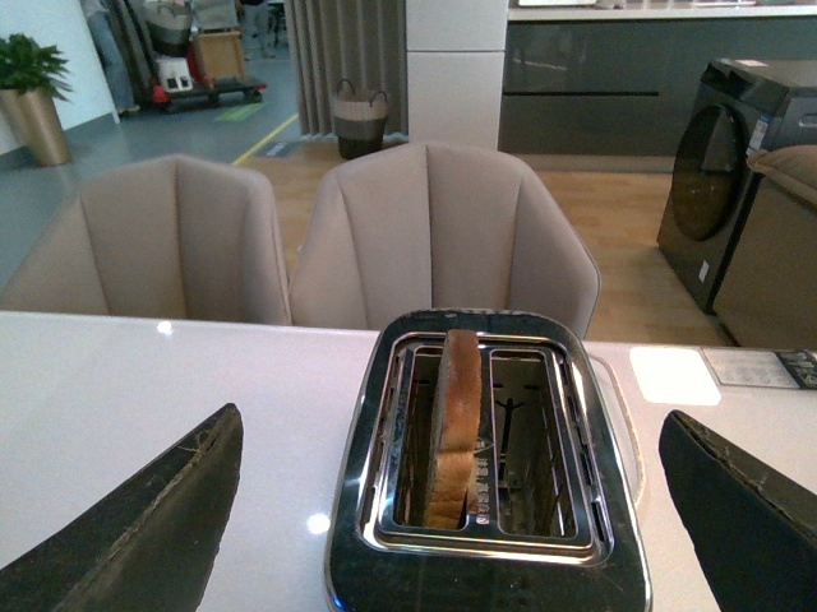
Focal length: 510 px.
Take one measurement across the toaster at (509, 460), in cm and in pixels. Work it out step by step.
Real size ~ 15.5 cm
Endpoints: (342, 460), (621, 460)
Size in pixels = 621 - 342 = 279 px
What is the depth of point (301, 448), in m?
0.55
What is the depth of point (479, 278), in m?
0.90
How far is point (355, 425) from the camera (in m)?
0.31
